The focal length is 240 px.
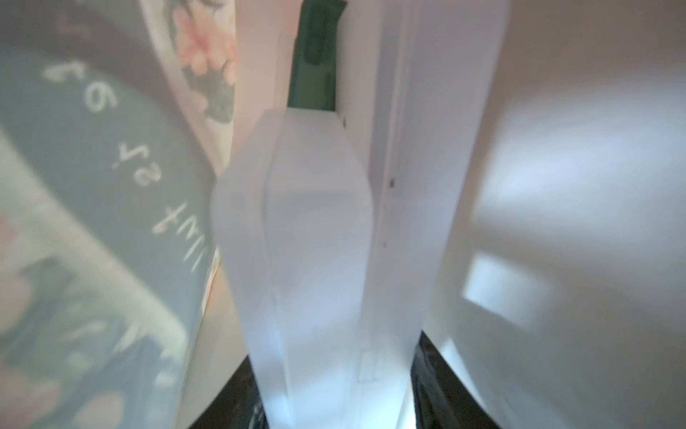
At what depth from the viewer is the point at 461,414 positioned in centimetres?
6.0

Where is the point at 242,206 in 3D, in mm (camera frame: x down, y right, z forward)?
(-1, -19, 47)

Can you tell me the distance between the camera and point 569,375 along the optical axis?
7.4cm

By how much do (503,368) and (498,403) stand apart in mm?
14

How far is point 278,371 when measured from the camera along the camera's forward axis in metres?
0.066

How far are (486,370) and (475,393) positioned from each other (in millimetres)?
13

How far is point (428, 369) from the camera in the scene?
0.248 feet

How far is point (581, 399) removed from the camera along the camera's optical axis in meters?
0.072

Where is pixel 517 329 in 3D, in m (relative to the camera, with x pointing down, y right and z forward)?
(0.040, 0.065, 0.087)

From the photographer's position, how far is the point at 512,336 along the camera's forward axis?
0.088 m

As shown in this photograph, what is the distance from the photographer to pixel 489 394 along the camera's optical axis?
0.096 metres

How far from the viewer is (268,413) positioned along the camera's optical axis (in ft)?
0.242

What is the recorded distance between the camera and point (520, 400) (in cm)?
8.6

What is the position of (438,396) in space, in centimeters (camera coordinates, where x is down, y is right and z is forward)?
(5.0, 2.8, 6.9)
